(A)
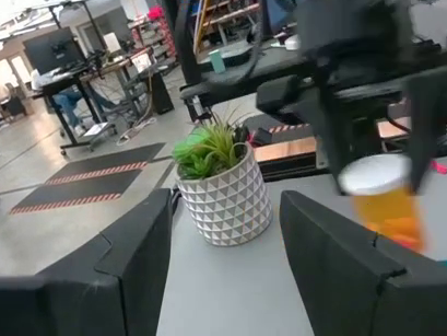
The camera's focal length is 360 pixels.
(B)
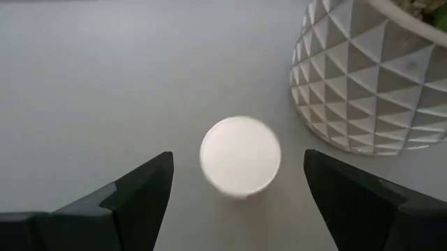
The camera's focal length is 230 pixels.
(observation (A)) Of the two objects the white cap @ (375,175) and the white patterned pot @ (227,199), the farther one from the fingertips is the white patterned pot.
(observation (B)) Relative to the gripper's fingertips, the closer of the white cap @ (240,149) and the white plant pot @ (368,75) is the white cap.
